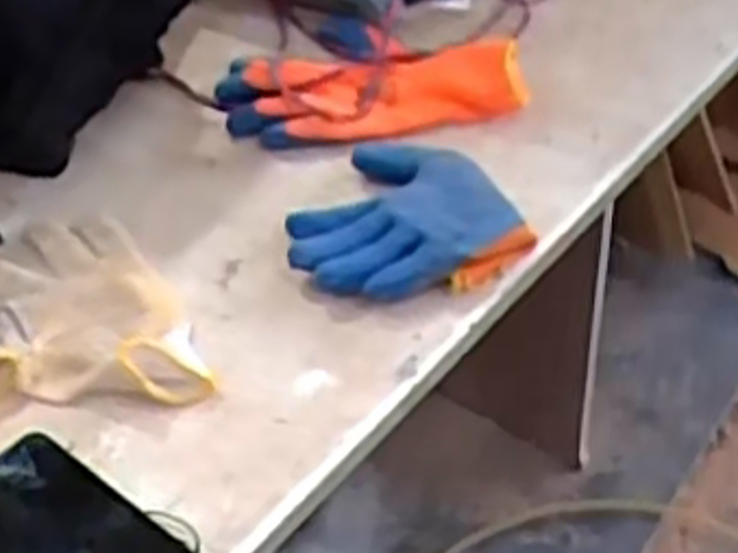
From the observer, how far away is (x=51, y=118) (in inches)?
33.79

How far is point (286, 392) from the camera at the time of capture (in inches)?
31.22

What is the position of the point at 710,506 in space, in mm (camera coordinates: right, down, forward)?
(448, 300, 1642)

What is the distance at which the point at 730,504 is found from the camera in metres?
1.65

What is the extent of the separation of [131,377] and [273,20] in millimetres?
421

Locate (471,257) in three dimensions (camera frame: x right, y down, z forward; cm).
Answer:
(6.9, -1.3, 84.1)

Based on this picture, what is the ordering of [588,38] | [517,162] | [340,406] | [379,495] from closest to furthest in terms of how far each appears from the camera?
[340,406]
[517,162]
[588,38]
[379,495]

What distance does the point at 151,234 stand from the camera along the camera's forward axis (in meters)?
0.88

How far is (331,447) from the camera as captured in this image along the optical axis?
76.9 centimetres

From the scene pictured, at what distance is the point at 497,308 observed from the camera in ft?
2.81

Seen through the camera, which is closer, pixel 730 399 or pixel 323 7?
pixel 323 7

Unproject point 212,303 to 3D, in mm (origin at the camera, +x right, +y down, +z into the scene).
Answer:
(-105, 18, 844)

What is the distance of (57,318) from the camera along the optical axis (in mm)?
827

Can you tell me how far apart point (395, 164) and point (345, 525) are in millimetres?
793

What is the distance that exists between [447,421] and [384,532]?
0.545 ft

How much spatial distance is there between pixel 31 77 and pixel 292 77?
21.1cm

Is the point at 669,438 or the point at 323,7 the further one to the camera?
the point at 669,438

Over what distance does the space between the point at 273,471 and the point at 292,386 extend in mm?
67

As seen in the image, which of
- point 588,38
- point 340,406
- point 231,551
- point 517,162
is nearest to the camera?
point 231,551

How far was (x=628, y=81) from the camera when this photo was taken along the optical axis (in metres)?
1.01

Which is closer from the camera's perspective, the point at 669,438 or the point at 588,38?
the point at 588,38

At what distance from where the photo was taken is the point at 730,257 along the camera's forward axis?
78.16 inches

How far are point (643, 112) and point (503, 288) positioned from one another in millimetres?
230
